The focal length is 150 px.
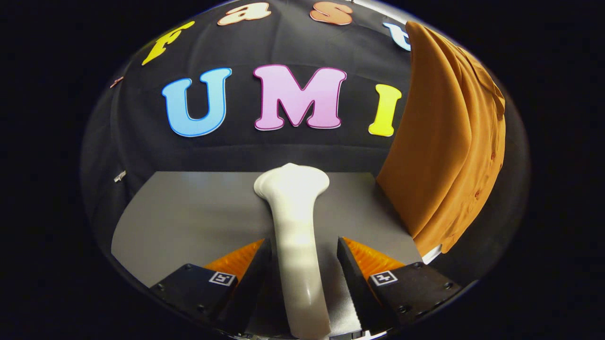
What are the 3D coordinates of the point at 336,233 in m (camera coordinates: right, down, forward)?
(0.041, 0.087, 0.193)

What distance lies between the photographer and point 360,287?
0.07 meters

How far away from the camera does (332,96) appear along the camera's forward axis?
0.59 m

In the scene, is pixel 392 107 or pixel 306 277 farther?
pixel 392 107

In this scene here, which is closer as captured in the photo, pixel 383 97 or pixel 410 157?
pixel 410 157

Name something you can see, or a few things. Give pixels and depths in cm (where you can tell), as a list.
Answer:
- orange-brown shirt (445, 141)
- grey table (189, 217): 18.9 cm
- white garment steamer (293, 208): 18.1 cm

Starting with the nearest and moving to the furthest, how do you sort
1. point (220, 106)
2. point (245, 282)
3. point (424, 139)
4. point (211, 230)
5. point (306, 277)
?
point (245, 282)
point (306, 277)
point (424, 139)
point (211, 230)
point (220, 106)

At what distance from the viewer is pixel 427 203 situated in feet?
0.49

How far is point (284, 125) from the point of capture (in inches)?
24.85

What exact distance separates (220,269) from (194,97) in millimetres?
691

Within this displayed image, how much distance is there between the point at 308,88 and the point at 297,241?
63.8 centimetres

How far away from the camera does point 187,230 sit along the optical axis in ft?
0.56

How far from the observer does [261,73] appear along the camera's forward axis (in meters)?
0.46

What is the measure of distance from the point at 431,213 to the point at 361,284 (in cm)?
15.7

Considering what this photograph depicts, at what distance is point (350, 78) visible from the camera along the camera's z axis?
0.54 metres

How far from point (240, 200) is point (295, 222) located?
0.393 ft

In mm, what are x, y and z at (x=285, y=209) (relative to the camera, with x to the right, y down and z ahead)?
(-25, 46, 179)

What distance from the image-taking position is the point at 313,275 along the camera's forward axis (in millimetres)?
113
